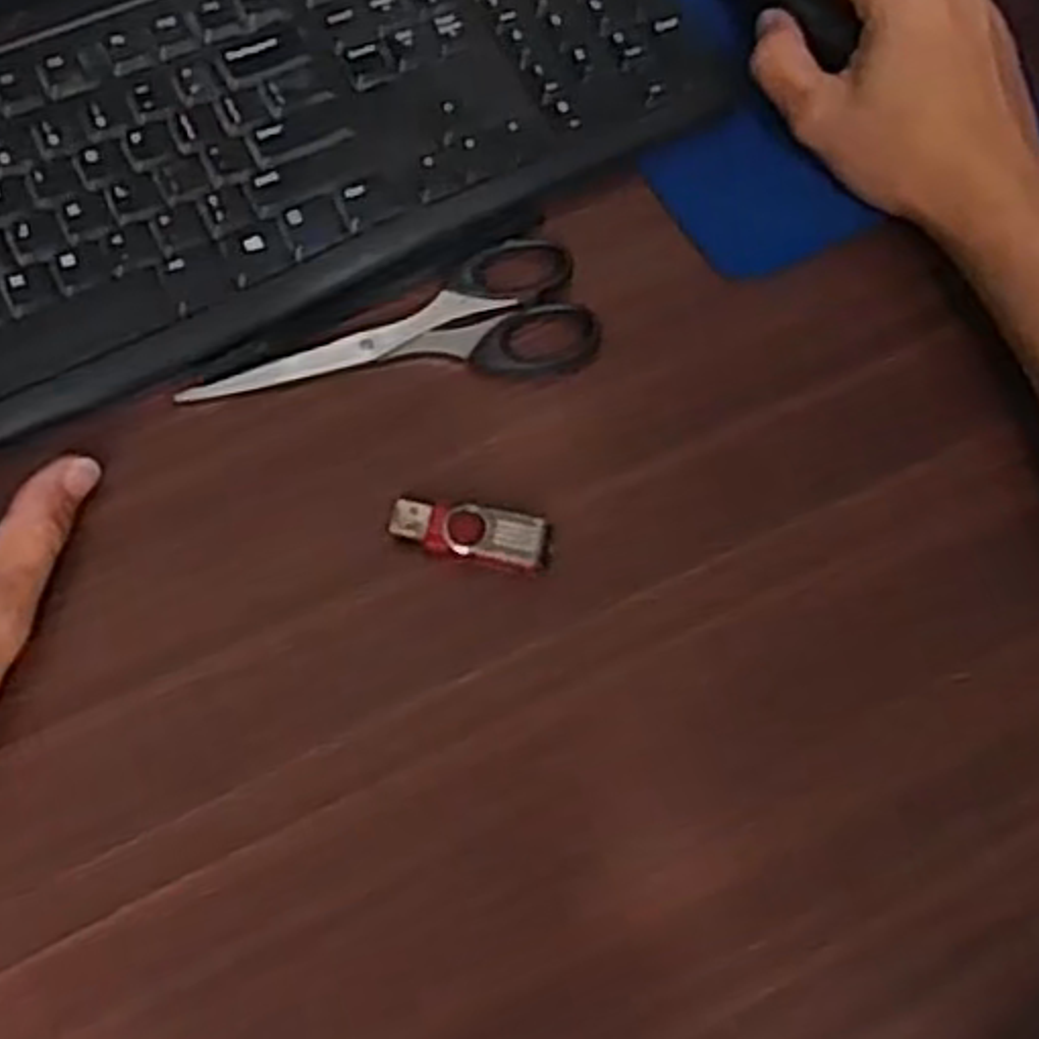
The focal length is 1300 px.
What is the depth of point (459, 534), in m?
0.438
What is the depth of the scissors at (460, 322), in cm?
48.4
